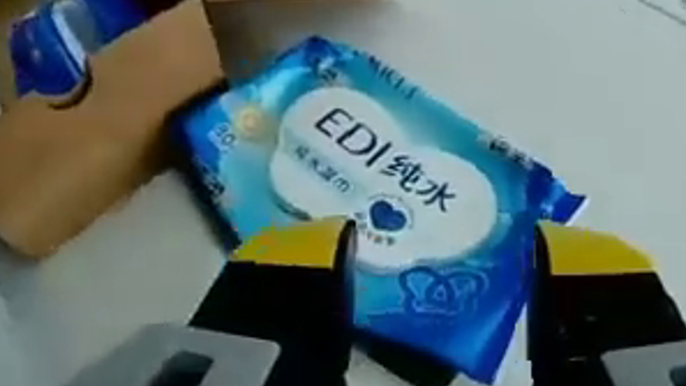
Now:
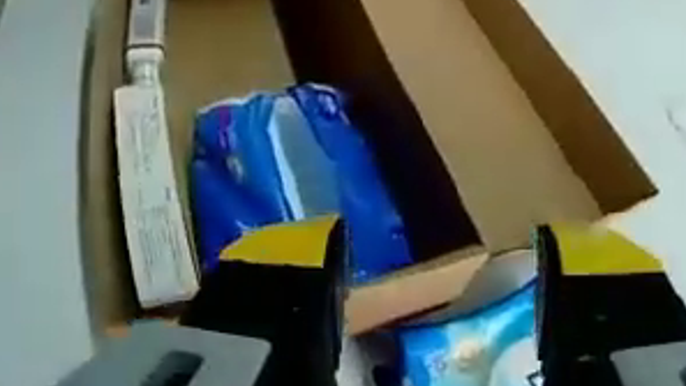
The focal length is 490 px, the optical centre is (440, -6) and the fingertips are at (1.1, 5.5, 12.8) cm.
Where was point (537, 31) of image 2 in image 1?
out of view
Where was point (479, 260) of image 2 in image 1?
[196, 4]
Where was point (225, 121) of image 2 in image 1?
[25, 30]
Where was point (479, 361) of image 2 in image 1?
[265, 127]
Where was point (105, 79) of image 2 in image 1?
out of view
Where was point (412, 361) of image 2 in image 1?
[196, 140]
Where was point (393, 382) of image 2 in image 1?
[189, 166]
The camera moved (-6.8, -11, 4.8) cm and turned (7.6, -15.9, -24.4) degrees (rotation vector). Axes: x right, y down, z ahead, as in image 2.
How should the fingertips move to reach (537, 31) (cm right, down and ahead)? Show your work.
Same point in image 1: out of view, so can't triangulate
Estimated depth ≈ 37.9 cm
Right of the camera = (x - centre x) × depth / focal length = (537 - 440) × 37.9 / 490 = 7.5 cm
Down from the camera = (y - centre y) × depth / focal length = (31 - (-6)) × 37.9 / 490 = 2.9 cm
From the fingertips = (right, down, depth) - fingertips = (7.5, 2.9, 37.9) - (1.1, 5.5, 12.8) = (6.4, -2.6, 25.1) cm
Is that point where the fingertips would close? no
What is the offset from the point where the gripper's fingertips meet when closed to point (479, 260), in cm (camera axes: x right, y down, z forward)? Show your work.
Same point in image 1: (196, 4)
Lens distortion: too large to triangulate
Estimated depth ≈ 18.0 cm
Right of the camera ≈ 1.6 cm
Down from the camera ≈ 10.9 cm
From the fingertips = (right, down, depth) - fingertips = (1.6, 10.9, 18.0) - (1.1, 5.5, 12.8) = (0.5, 5.4, 5.2) cm
Is that point where the fingertips would close? no
